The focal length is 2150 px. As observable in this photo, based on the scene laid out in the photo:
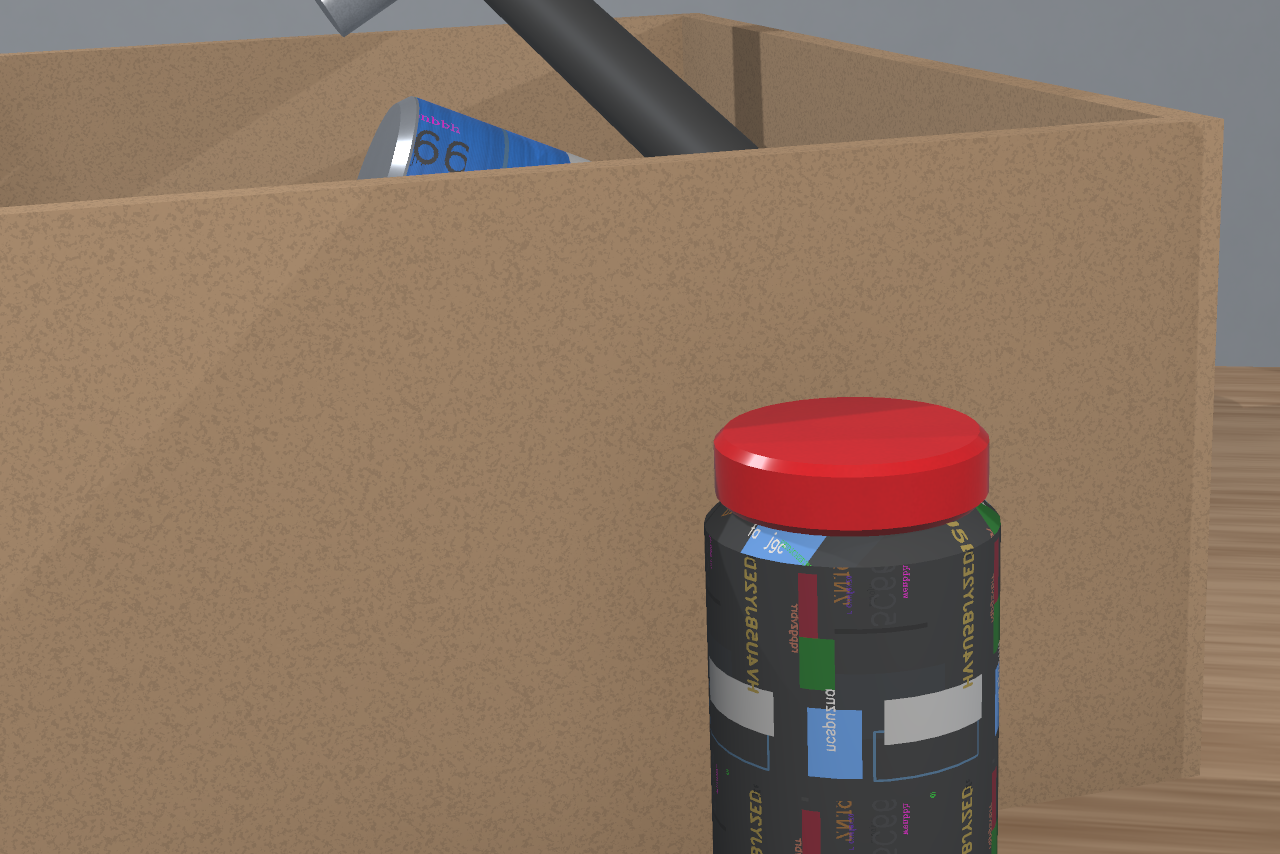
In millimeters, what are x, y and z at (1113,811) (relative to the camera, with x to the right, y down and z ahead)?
(119, 96, 538)

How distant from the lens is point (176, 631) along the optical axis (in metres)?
0.468

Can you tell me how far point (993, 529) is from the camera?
44.5 centimetres

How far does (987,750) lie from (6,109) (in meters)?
0.504

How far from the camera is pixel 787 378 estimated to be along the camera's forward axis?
0.495 metres

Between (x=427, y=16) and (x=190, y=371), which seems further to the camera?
(x=427, y=16)

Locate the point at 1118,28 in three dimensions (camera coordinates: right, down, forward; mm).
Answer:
(697, -580, 3123)

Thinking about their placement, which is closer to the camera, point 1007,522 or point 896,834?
point 896,834

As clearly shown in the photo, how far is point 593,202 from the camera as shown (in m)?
0.472

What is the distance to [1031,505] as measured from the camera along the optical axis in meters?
0.522

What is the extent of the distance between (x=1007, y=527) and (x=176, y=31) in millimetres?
2592

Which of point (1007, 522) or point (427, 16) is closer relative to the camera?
point (1007, 522)

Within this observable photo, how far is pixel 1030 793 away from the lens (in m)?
0.543

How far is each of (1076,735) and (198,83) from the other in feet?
1.466

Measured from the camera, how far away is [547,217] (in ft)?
1.540

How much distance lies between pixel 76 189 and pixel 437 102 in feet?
0.471

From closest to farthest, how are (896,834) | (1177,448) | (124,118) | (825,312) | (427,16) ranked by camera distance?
(896,834) → (825,312) → (1177,448) → (124,118) → (427,16)

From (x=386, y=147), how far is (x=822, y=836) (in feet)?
1.150

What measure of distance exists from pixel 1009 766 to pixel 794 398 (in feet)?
0.380

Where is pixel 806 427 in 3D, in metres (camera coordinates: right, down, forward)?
(0.035, 0.000, 0.454)

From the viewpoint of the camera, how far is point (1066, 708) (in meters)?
0.540

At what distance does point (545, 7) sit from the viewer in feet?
2.244

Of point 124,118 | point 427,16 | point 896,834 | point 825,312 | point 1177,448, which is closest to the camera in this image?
point 896,834
